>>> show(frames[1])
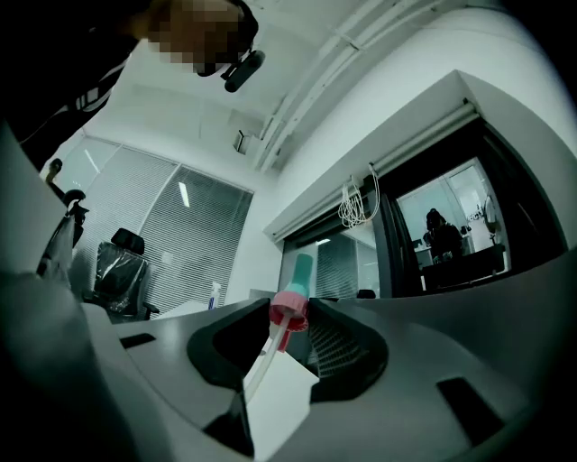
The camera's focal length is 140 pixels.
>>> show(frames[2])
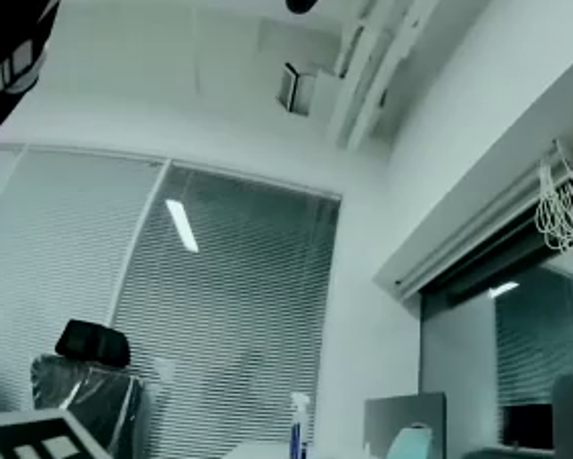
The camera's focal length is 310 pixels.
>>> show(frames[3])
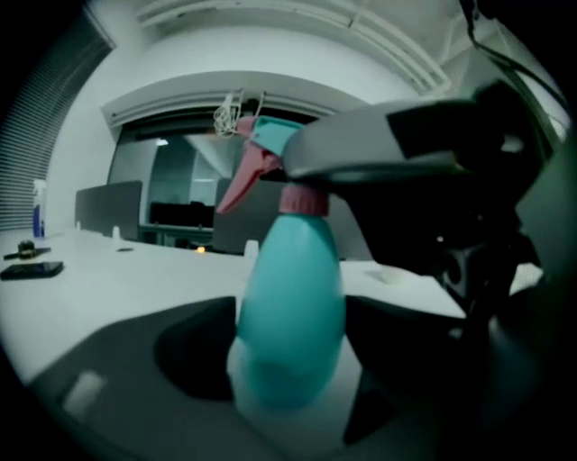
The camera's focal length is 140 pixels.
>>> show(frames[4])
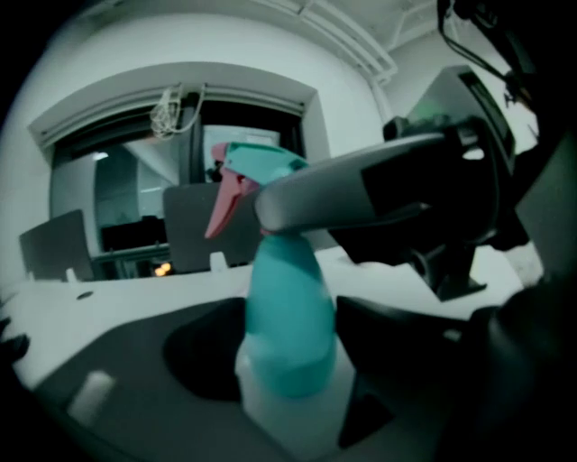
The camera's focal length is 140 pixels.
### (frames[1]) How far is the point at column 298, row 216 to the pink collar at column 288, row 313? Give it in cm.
126 cm

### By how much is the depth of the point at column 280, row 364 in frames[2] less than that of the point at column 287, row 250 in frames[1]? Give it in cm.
29 cm

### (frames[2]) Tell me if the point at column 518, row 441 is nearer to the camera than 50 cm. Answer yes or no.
no

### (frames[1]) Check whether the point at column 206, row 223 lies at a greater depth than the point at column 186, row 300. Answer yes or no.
yes

